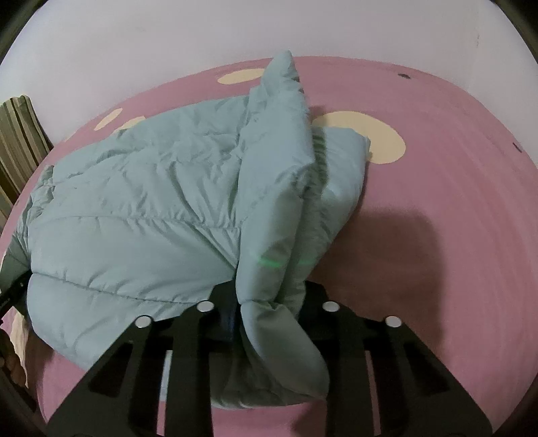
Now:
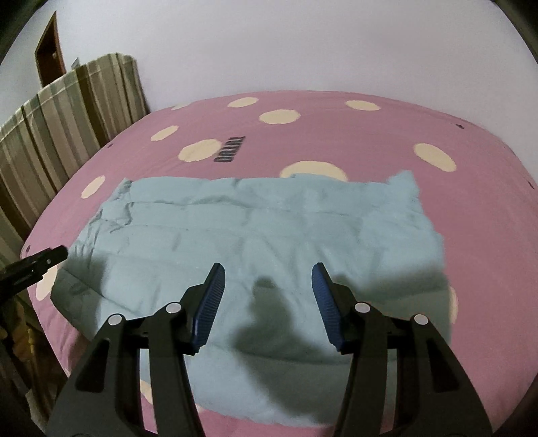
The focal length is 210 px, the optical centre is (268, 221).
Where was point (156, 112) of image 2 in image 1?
[57, 145]
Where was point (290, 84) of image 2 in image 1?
[165, 74]
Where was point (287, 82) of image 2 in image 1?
[161, 72]
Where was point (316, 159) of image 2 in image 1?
hidden
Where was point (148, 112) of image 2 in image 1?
[51, 146]
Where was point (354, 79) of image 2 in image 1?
[239, 43]
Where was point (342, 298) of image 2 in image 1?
on the gripper
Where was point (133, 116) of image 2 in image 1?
[38, 158]
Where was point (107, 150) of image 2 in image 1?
[17, 208]
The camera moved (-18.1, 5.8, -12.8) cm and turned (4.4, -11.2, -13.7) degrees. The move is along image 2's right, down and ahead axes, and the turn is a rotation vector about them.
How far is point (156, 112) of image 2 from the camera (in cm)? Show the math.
Match in image 1: (57, 145)
Lens distortion: too large to triangulate
Depth ≈ 83.3 cm
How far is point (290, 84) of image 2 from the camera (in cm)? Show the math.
Match in image 1: (165, 74)
Lens distortion: too large to triangulate
Depth ≈ 64.9 cm
